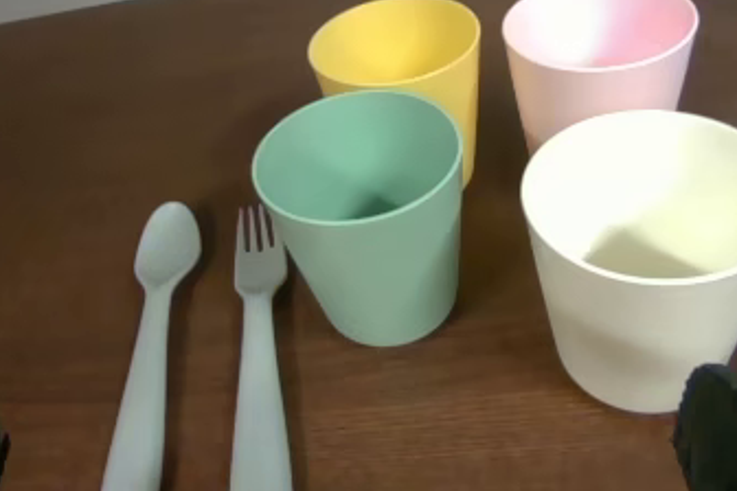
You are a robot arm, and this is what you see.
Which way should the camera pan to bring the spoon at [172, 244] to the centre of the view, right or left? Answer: left
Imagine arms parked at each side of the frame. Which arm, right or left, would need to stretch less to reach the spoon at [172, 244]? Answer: left
